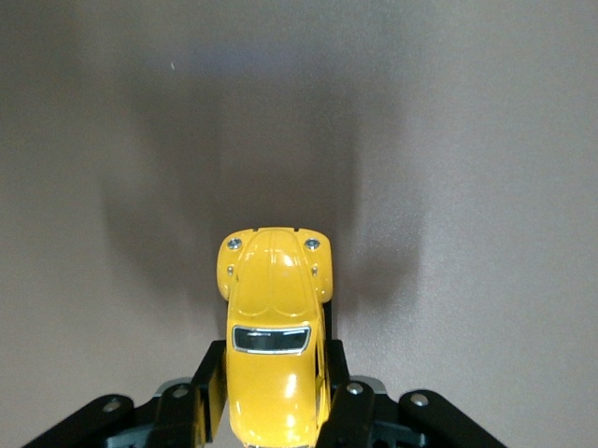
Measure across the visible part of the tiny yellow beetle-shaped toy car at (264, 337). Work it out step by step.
Actual size ≈ 3.6 cm
Opposite edges: (227, 337), (324, 337)
Apparent size = 324 - 227 = 97 px
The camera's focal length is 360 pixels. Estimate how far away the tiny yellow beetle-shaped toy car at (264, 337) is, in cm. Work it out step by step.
Depth = focal length × actual size / apparent size = 360 × 3.6 / 97 = 13.4 cm
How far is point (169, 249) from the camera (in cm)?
16.6
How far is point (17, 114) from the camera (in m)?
0.161
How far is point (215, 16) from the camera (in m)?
0.145
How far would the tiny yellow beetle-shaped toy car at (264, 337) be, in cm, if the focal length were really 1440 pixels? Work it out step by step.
Depth = focal length × actual size / apparent size = 1440 × 3.6 / 97 = 53.4 cm
